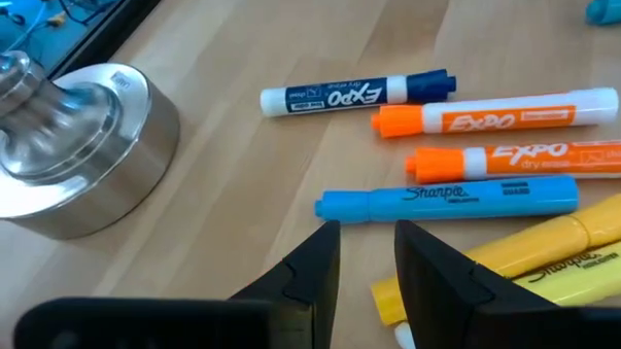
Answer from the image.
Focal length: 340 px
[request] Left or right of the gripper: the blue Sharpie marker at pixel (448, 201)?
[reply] Right
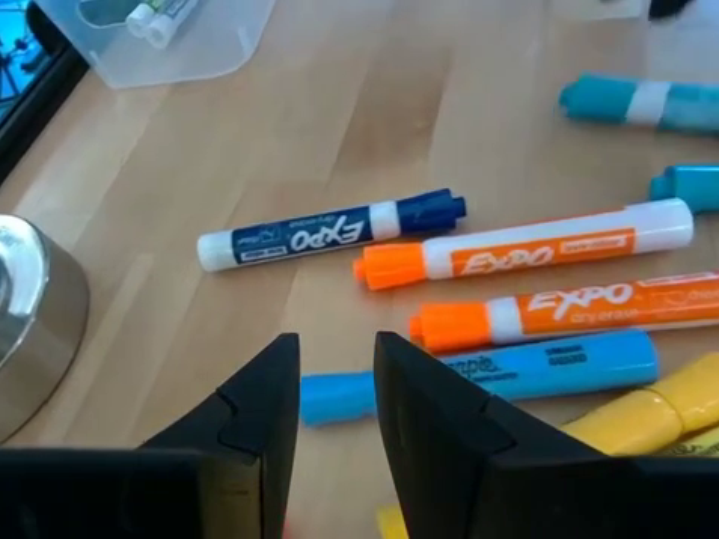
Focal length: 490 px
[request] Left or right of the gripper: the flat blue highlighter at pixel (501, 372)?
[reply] Right
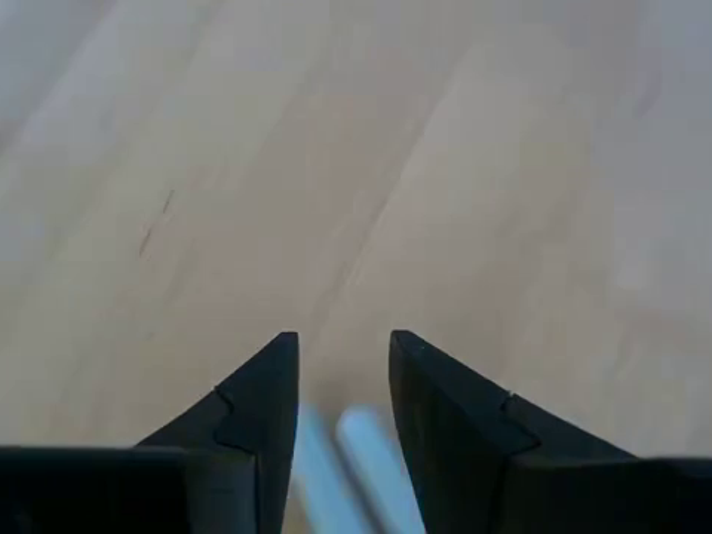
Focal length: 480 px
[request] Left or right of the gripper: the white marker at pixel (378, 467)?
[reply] Right
